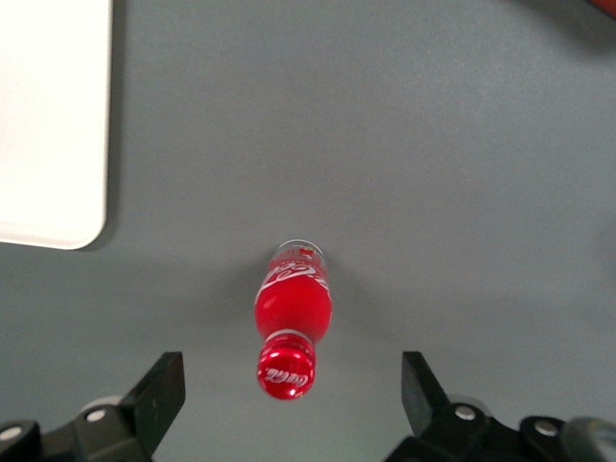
Operator: Any idea how far pixel (573, 115) is from the tray at (48, 125)?
Robot: Estimated: 47.4 cm.
Operator: What is the depth value of pixel (42, 133)?
Robot: I'd say 32.4 cm.
Operator: closer to camera: the coke bottle at (292, 325) or the tray at (48, 125)?
Robot: The coke bottle is closer to the camera.
Operator: Pixel (399, 312) from the coke bottle at (292, 325), distance?
Robot: I get 18.8 cm.
